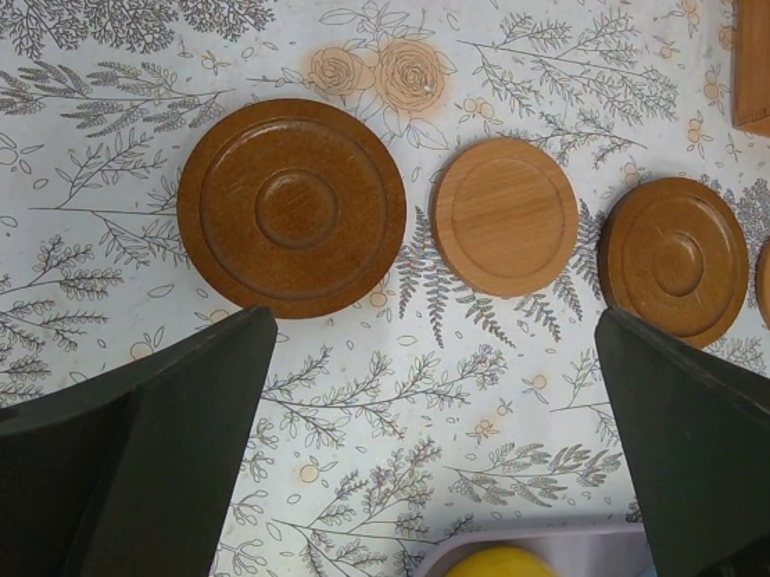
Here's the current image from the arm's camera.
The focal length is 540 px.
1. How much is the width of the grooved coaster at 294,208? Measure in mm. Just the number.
107
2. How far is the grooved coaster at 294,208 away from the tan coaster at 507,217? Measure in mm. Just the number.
115
